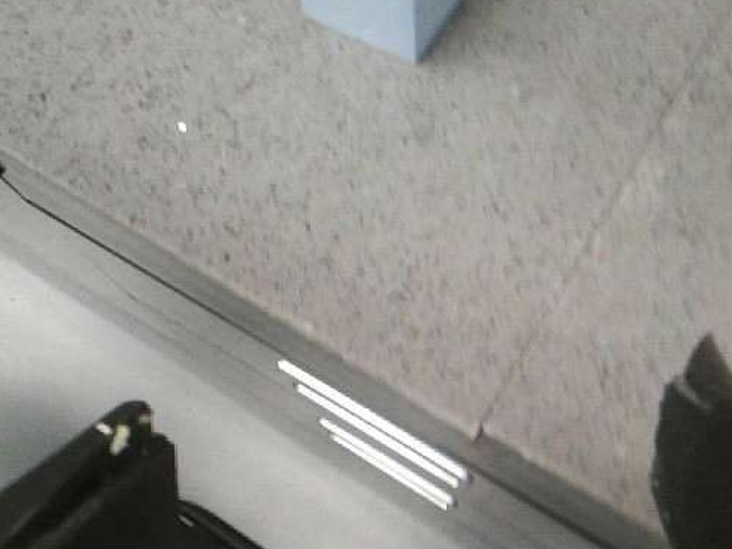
Q: please estimate depth for the spot at x=323, y=130
A rough figure will do. Reply in plain English.
A: Approximately 318 millimeters.
Q: Which one is farther, camera-wise: the spot at x=216, y=394 or the spot at x=46, y=496? Reply in plain English.
A: The spot at x=216, y=394 sits farther back.
Q: Order the spot at x=287, y=11 and the spot at x=79, y=366 by distance to the camera: which is closest? Reply in plain English.
A: Looks like the spot at x=287, y=11.
Q: the depth at the spot at x=340, y=314? A rough figure will do. Reply in plain English.
A: Approximately 286 millimeters.
